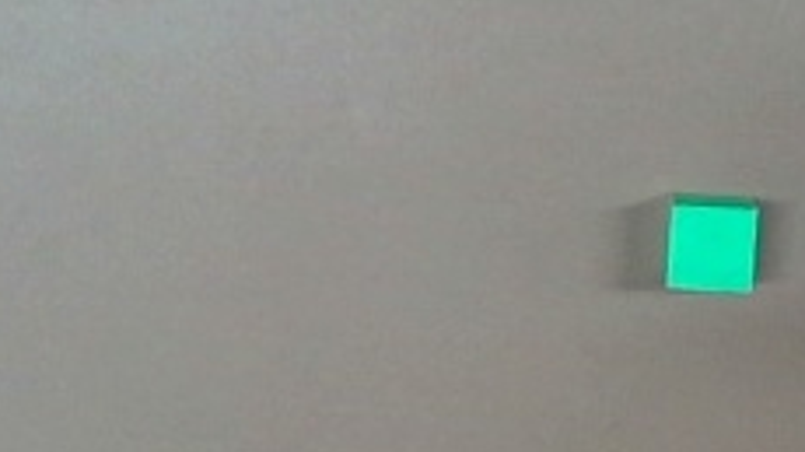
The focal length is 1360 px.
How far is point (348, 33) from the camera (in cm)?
56.4
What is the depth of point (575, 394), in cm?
59.5
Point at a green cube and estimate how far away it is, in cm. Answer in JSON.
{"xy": [708, 233], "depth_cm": 55.2}
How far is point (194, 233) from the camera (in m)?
0.58
